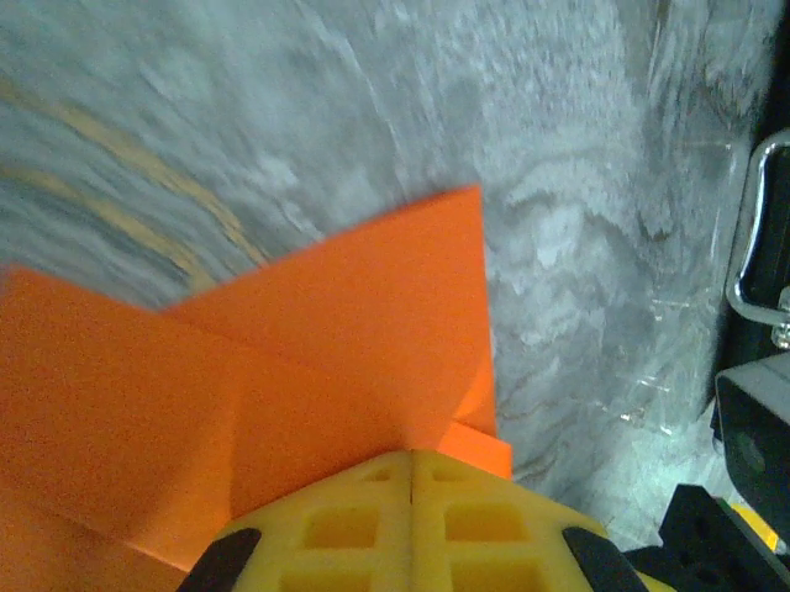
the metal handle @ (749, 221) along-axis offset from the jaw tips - 0.194 m
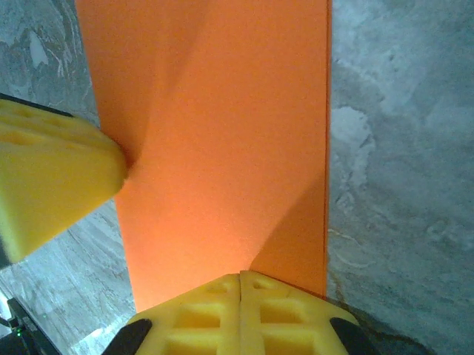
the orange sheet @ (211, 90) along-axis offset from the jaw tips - 0.015 m
